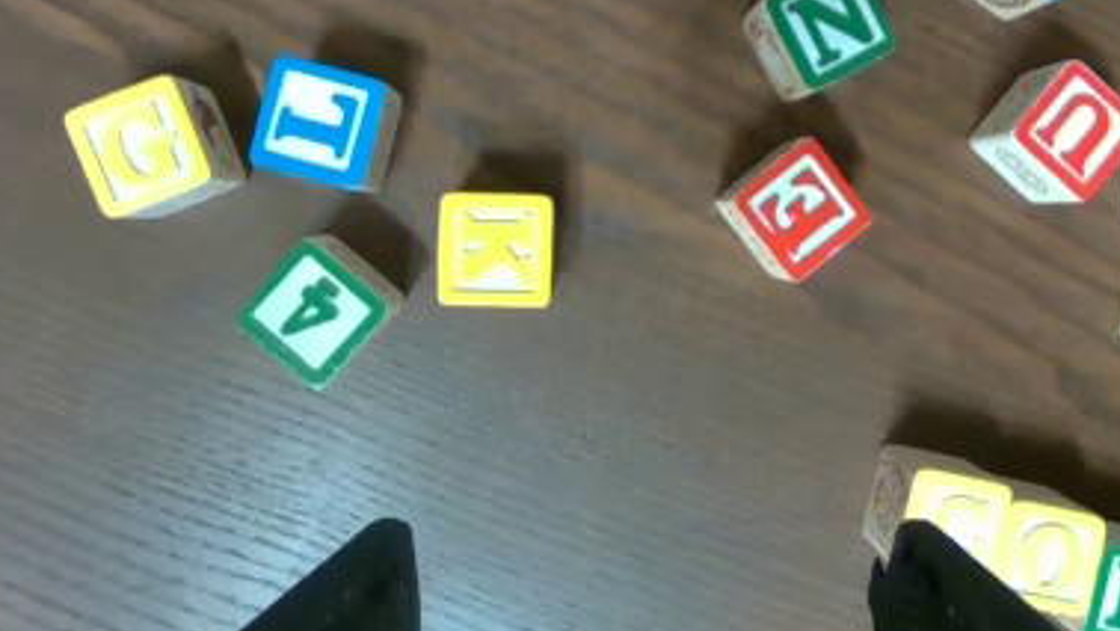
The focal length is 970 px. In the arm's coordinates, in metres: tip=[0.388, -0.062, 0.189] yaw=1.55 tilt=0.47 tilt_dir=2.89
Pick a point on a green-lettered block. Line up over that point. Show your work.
Green-lettered block: at (327, 300)
Spot straight below the gripper: (564, 351)
Error right in the picture ~ -0.064 m
Error up in the picture ~ 0.018 m
Picture right, in the arm's axes = (cos(yaw), sin(yaw)) = (cos(1.55), sin(1.55)) = (0.021, 1.000)
Picture up, in the arm's axes = (-sin(yaw), cos(yaw)) = (-1.000, 0.021)
Move = error right * picture right + error up * picture up = -0.064 * (0.021, 1.000) + 0.018 * (-1.000, 0.021) = (-0.019, -0.064) m
New position = tip + move = (0.388, -0.062) + (-0.019, -0.064) = (0.369, -0.126) m
Distance to move = sqrt((-0.019)**2 + (-0.064)**2) = 0.067 m
Lined up before moving (within 0.02 m)? 0.067 >= 0.02, so no
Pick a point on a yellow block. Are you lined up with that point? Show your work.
Yellow block: at (493, 223)
Spot straight below the gripper: (564, 351)
Error right in the picture ~ -0.021 m
Error up in the picture ~ 0.038 m
Picture right, in the arm's axes = (cos(yaw), sin(yaw)) = (cos(1.55), sin(1.55)) = (0.021, 1.000)
Picture up, in the arm's axes = (-sin(yaw), cos(yaw)) = (-1.000, 0.021)
Move = error right * picture right + error up * picture up = -0.021 * (0.021, 1.000) + 0.038 * (-1.000, 0.021) = (-0.038, -0.020) m
New position = tip + move = (0.388, -0.062) + (-0.038, -0.020) = (0.350, -0.082) m
Distance to move = sqrt((-0.038)**2 + (-0.020)**2) = 0.043 m
Lined up (within 0.02 m)? 0.043 >= 0.02, so no
